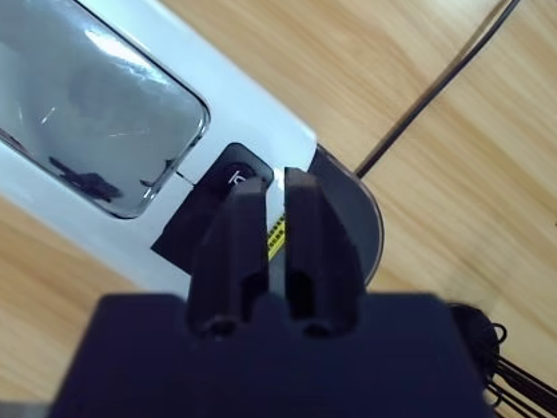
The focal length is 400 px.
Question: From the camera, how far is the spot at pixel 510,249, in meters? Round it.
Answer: 0.42 meters

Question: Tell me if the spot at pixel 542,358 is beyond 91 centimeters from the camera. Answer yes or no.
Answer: No

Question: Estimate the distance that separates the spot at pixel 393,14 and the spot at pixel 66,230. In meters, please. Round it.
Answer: 0.35 meters

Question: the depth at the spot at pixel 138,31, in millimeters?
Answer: 133 millimeters

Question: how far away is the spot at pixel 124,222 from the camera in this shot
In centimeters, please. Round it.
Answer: 14 centimeters

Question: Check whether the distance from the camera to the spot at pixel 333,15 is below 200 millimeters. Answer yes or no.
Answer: No

